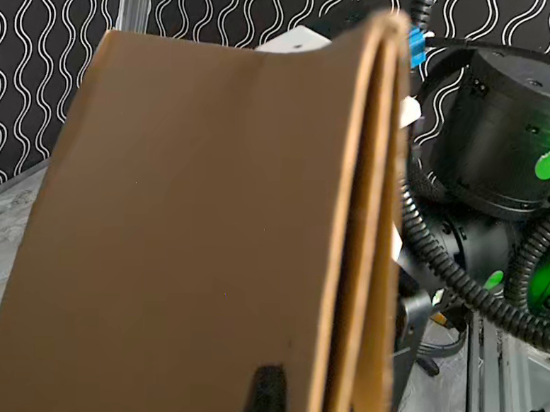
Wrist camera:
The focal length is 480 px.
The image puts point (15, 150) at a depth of 75.5 centimetres.
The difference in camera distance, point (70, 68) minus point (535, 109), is 59.7 centimetres.
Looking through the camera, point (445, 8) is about 61.3 centimetres away.
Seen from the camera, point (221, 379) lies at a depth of 11.2 centimetres.
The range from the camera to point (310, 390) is 8.9 centimetres.
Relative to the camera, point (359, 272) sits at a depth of 9.4 centimetres.
